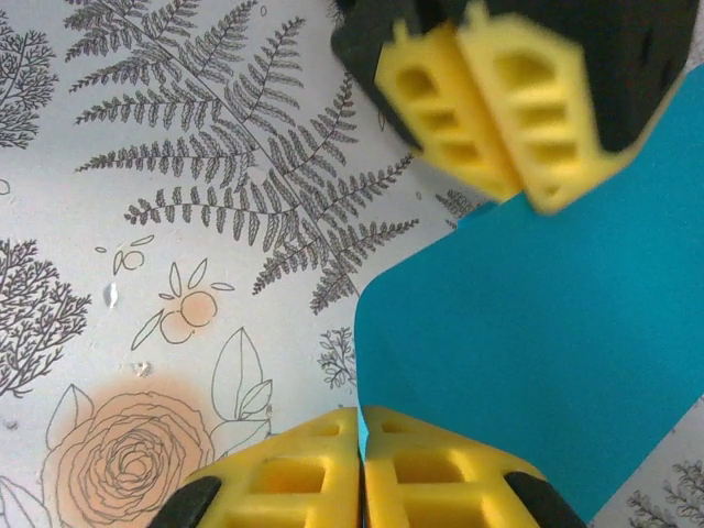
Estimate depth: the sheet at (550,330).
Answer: The depth is 12.2 centimeters.
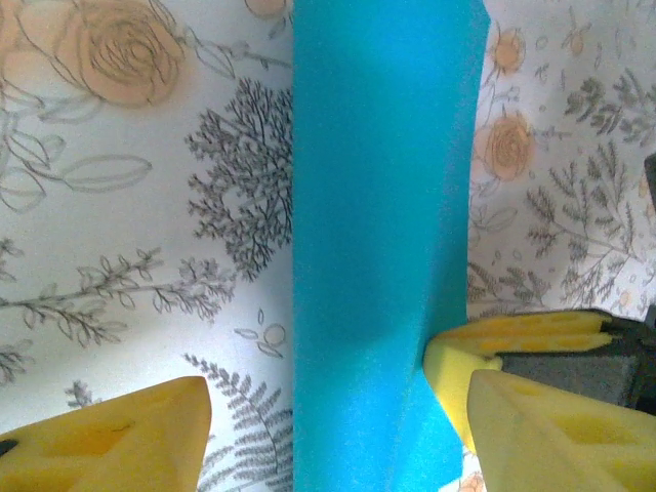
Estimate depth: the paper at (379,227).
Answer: The depth is 12.9 centimeters.
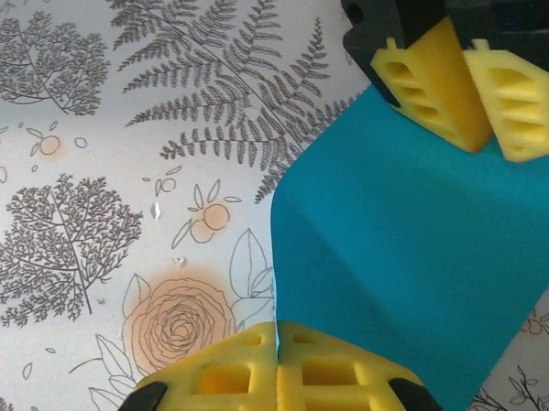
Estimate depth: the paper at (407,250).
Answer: The depth is 13.0 centimeters.
